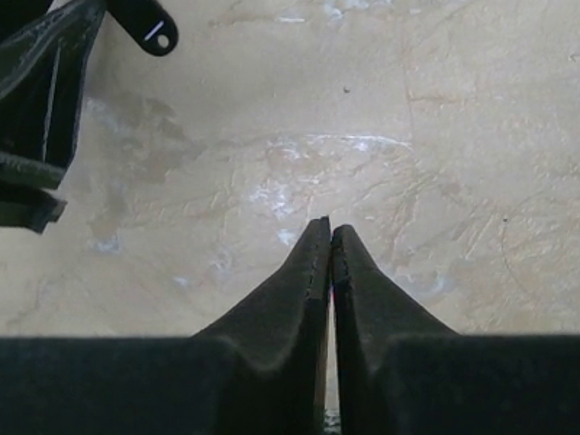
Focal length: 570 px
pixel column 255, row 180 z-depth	29 cm
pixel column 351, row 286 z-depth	10 cm
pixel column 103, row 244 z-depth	34 cm
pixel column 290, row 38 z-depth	25 cm
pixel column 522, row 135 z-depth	24 cm
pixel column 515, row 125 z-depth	24 cm
